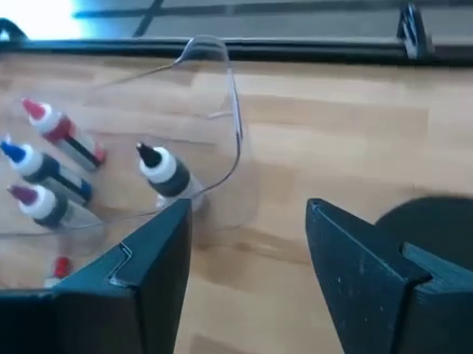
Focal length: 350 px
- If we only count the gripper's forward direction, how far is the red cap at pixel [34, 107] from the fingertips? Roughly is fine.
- 26 cm.
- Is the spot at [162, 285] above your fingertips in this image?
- No.
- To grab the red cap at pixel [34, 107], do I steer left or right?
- Left.
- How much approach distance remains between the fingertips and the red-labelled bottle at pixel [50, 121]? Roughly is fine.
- 26 cm.
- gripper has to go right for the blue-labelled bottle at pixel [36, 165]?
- No.
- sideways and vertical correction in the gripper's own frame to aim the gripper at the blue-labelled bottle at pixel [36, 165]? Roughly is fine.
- 20 cm left, then 7 cm down.
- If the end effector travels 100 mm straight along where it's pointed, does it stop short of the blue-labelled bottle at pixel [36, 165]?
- Yes.
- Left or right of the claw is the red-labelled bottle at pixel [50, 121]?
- Left.
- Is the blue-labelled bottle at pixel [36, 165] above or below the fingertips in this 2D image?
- Above.
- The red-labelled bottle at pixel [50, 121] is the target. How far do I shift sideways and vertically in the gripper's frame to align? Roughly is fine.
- 19 cm left, then 4 cm down.
